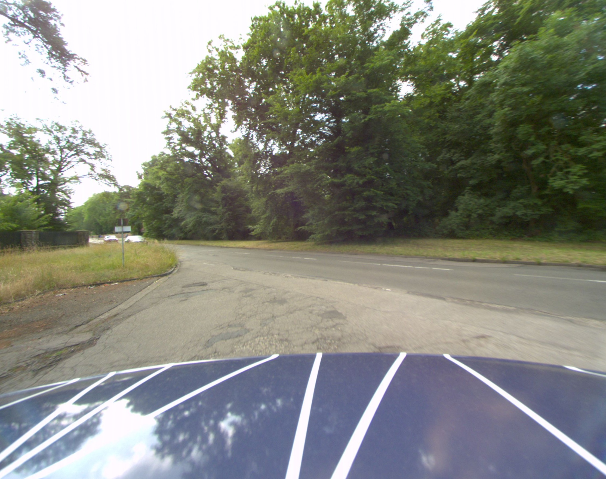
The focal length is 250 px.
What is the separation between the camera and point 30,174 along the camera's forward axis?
3275 centimetres

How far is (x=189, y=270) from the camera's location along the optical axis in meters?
12.1

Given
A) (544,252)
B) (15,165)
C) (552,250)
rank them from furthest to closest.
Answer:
(15,165) → (552,250) → (544,252)

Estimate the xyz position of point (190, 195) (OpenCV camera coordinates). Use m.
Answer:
(-15.32, -6.12, 35.18)

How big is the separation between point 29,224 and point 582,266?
132 feet

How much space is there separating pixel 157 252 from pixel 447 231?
18.6m

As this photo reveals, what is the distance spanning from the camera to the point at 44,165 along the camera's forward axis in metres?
33.1

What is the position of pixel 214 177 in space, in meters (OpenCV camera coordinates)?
(-13.17, -9.29, 37.96)

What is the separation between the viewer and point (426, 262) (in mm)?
11390

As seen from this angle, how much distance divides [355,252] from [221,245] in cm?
1727

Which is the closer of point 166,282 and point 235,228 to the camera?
point 166,282

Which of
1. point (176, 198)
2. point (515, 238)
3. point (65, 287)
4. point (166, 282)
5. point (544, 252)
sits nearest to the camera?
point (65, 287)

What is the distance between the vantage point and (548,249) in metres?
12.1

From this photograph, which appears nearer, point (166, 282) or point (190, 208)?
point (166, 282)

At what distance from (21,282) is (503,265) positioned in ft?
55.3

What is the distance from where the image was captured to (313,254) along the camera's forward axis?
1696cm

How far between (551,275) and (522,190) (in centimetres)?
1016

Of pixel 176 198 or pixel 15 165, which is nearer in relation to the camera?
pixel 15 165

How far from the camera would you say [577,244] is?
45.1 feet

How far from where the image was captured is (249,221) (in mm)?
32387

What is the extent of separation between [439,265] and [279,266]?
22.9 feet

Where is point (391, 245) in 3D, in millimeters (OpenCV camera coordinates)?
(5922, 384, 15988)

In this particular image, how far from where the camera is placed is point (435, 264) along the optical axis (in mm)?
10977
